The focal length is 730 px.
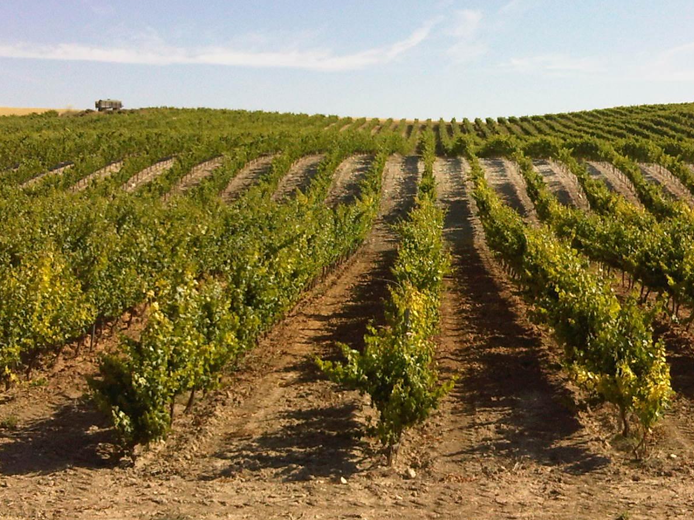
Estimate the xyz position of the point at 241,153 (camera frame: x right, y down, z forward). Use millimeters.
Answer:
(-8637, -8858, 61518)

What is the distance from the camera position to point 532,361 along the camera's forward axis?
18479 millimetres

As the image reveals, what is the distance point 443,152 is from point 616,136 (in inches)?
794

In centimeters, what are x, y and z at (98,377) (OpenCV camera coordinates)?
(-552, 264, 1680)

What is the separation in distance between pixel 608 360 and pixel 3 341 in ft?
40.0

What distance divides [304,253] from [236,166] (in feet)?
114

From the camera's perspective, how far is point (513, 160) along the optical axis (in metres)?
64.0

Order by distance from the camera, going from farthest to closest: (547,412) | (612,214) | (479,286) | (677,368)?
(612,214) > (479,286) > (677,368) > (547,412)

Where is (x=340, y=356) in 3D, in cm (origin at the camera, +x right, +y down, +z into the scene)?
(-15, 264, 2008)

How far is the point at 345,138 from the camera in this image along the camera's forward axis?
70121 mm

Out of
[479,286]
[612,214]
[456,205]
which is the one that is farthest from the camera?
[456,205]

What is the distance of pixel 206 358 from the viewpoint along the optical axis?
46.8 feet

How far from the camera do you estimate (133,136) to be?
70889 millimetres

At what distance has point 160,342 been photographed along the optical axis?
1335 cm

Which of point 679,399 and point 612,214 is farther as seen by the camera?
point 612,214

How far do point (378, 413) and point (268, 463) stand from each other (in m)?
2.92

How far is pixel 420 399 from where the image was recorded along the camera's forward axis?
1278 centimetres

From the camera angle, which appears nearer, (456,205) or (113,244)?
(113,244)

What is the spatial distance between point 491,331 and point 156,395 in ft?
38.5

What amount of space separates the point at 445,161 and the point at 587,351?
51475mm

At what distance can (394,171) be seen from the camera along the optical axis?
2375 inches

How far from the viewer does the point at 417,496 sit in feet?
37.2

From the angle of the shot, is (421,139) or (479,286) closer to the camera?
(479,286)
